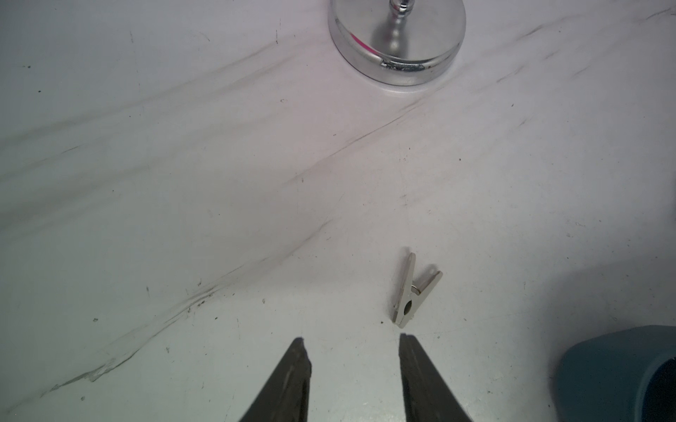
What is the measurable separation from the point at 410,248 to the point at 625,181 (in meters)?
0.256

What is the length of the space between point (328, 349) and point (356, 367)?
0.083 feet

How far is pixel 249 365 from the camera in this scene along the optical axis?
17.5cm

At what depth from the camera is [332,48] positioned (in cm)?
24.5

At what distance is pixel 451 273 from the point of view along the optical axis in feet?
0.687

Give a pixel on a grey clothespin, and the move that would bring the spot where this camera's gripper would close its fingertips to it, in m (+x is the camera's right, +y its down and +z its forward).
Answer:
[411,293], offset (0.053, 0.013, 0.100)

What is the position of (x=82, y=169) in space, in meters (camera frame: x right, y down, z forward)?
(-0.212, -0.031, 0.190)

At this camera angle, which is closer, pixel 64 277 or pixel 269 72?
pixel 64 277

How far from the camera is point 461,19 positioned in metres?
0.248

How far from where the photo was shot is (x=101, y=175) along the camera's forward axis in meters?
0.190

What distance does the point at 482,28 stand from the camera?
0.911ft

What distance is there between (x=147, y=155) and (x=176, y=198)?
44 mm

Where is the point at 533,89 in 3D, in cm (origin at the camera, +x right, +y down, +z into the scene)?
(21.2, -12.9, 26.7)

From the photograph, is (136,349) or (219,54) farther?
(219,54)

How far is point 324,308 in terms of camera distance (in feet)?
0.622

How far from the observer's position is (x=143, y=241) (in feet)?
0.604

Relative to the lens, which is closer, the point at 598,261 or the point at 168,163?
the point at 168,163

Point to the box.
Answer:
[615,372]

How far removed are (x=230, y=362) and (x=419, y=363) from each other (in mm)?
158
